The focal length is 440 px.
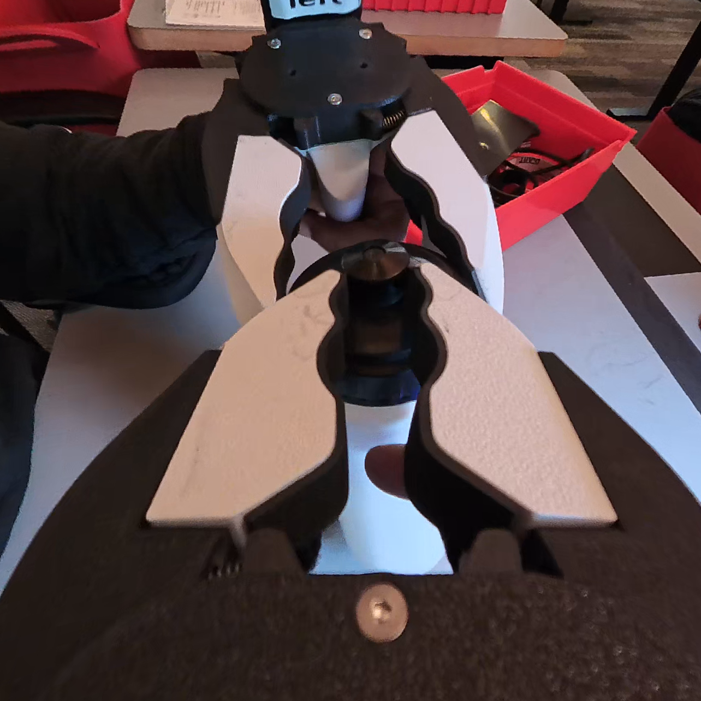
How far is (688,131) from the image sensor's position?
5.127ft

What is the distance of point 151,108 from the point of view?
622 mm

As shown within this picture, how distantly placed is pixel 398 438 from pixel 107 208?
1.025 feet

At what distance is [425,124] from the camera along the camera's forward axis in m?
0.170

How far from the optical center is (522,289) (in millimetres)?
460

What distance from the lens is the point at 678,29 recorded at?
9.508 ft

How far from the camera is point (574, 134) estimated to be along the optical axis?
0.512m

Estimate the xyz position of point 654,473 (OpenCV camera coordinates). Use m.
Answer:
(0.048, 0.019, 0.068)

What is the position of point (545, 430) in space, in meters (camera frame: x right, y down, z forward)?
(0.034, 0.013, 0.075)

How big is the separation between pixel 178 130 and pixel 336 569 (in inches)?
12.92

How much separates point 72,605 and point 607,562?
2.65 inches

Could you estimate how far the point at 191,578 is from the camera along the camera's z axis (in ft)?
0.201

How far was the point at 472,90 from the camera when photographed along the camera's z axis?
549 millimetres

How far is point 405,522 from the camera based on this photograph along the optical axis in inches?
8.21

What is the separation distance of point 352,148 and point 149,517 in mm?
169

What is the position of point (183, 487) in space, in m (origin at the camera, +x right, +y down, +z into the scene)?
(-0.025, 0.020, 0.072)
